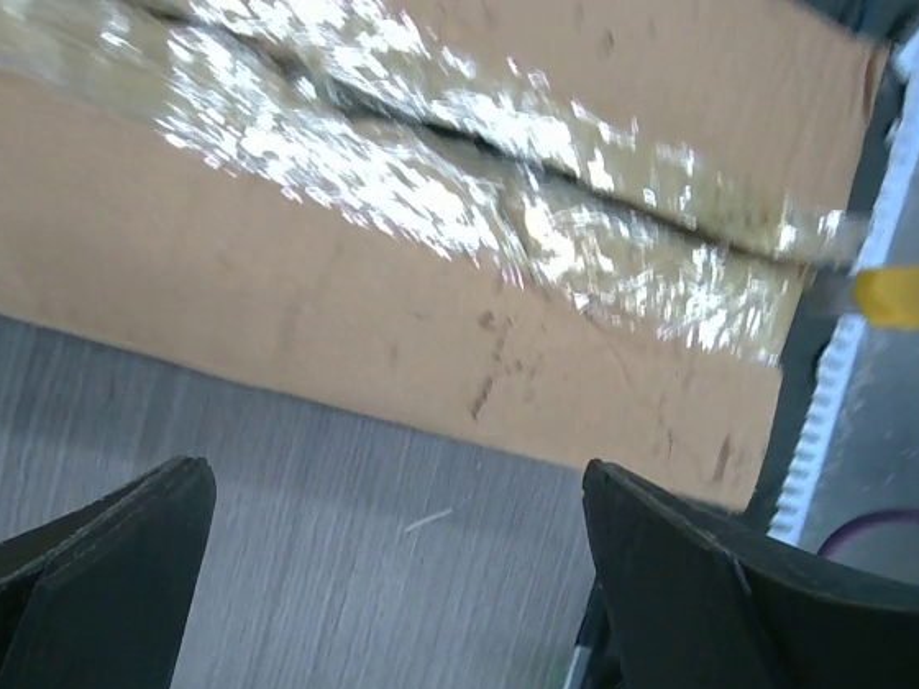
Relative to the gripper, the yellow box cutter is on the right.
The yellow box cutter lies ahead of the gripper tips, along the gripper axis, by 82 millimetres.
